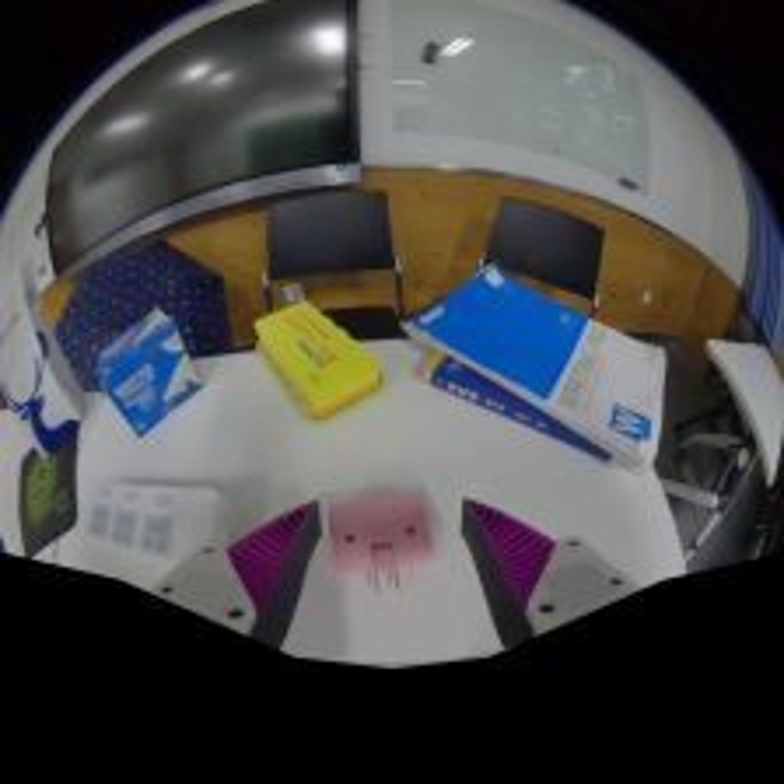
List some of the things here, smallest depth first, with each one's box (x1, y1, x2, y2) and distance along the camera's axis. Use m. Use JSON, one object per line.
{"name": "pink plug adapter", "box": [329, 494, 434, 592], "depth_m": 0.170}
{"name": "blue and white box", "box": [98, 308, 203, 438], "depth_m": 0.244}
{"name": "blue and white book", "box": [406, 266, 665, 472], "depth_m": 0.275}
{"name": "yellow case", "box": [256, 301, 382, 420], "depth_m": 0.290}
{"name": "dark blue book", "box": [424, 354, 612, 462], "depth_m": 0.308}
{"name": "black chair", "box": [480, 196, 606, 315], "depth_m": 0.897}
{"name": "black chair", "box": [262, 192, 406, 340], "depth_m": 0.909}

